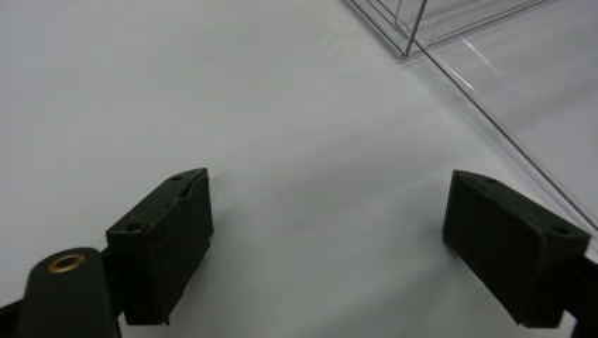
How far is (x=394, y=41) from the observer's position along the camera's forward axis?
149mm

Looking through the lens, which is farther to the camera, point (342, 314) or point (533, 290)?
point (342, 314)

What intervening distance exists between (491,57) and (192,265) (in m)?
0.156

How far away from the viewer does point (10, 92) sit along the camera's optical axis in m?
0.137

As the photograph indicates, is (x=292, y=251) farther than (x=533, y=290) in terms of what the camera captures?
Yes

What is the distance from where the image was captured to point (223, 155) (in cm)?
11.9

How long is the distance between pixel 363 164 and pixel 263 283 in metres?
0.056

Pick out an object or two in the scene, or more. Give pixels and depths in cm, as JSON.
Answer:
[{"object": "white sheet", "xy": [212, 106], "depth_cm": 13.1}]

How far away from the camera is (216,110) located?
13.0 centimetres

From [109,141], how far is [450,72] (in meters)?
0.150

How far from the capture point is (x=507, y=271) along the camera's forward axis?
0.223 ft

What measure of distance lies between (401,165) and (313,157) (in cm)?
3.3

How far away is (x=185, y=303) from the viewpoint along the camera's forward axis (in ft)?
0.309

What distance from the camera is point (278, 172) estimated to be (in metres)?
0.116

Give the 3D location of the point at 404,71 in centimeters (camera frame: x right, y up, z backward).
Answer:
(4.8, 4.5, -14.0)

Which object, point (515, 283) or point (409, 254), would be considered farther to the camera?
point (409, 254)

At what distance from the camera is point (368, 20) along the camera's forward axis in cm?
15.6

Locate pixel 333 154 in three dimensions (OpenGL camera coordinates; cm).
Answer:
(1.3, 0.6, -11.9)
